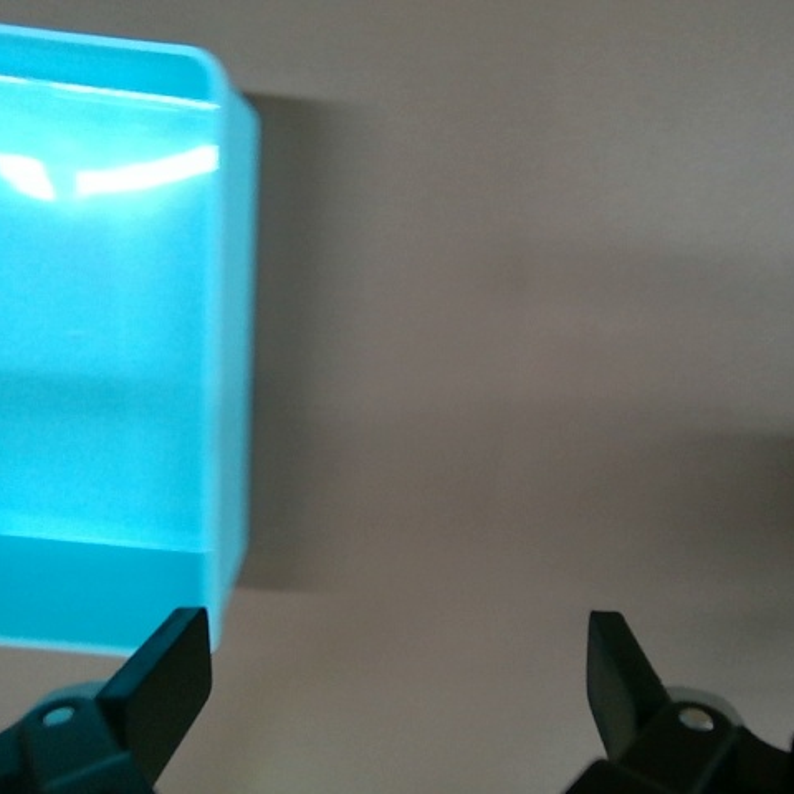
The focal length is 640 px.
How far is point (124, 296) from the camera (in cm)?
40.3
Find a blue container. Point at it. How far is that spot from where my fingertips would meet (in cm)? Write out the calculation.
Where the fingertips would meet: pixel (398, 646), depth ≈ 16.4 cm
Blue container: pixel (81, 166), depth ≈ 38.0 cm
Forward = object depth - fingertip depth = 38.0 - 16.4 = 21.6 cm
Right of the fingertips ≈ -20.3 cm
Down from the fingertips ≈ -20.4 cm
Distance = sqrt(forward^2 + right^2 + down^2) = sqrt(21.6^2 + (-20.3)^2 + (-20.4)^2) = 36.0 cm
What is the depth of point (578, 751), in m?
0.52
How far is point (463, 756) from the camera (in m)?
0.52
